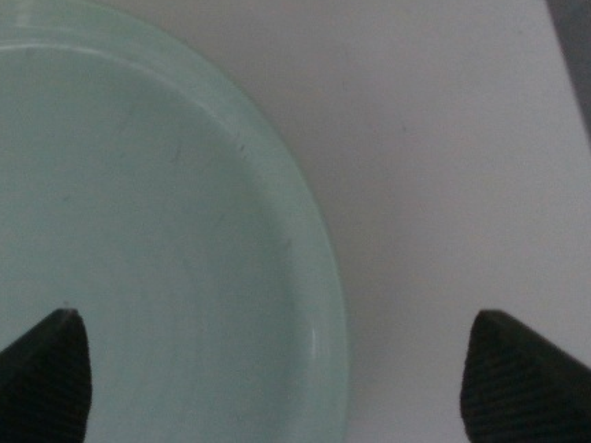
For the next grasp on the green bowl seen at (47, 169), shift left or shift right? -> left
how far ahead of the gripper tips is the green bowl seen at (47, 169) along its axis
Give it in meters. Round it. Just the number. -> 0.07
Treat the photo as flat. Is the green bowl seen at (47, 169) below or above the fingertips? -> above
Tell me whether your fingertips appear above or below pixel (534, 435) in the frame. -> above
